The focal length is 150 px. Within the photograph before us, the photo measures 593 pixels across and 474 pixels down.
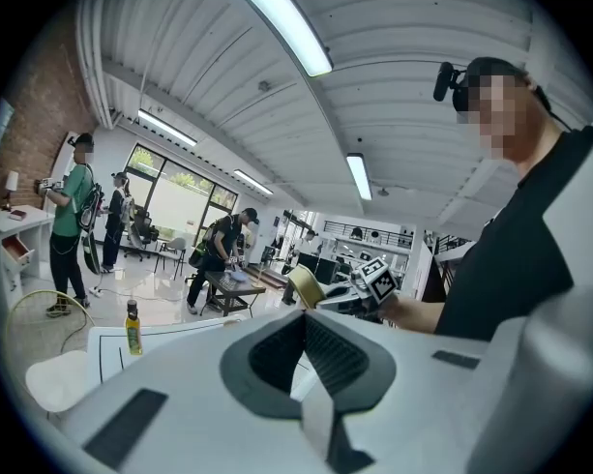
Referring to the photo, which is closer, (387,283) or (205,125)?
(387,283)

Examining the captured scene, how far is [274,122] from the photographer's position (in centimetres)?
178.1

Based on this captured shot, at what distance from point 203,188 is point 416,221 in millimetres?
5990

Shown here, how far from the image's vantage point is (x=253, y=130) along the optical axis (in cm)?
202.4

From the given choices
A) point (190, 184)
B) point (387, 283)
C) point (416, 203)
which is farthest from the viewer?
point (190, 184)

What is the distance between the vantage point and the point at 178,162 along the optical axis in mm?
3167

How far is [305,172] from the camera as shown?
2.96 m

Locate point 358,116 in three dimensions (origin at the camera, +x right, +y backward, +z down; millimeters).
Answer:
(691, -1317, -1384)

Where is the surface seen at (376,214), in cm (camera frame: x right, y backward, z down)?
(210.0, -351.3, -60.6)

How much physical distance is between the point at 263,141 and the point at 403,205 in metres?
3.22

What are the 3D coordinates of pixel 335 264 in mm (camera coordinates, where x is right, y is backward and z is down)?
(753, -2760, 539)

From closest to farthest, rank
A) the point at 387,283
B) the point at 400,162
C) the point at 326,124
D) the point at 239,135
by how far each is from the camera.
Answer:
the point at 387,283 < the point at 326,124 < the point at 400,162 < the point at 239,135

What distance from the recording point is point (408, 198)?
253.0 cm

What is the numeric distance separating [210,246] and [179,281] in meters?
1.38

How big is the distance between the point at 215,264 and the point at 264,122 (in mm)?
2178

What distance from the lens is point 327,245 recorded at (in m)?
3.68

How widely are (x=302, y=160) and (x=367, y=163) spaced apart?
1159 mm

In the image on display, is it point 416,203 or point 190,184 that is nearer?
point 416,203

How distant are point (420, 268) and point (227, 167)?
740.3cm

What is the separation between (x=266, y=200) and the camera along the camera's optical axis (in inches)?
203.09

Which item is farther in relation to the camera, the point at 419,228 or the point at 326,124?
the point at 419,228

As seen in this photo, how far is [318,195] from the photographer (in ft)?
13.05

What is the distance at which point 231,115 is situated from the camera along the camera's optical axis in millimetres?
1755
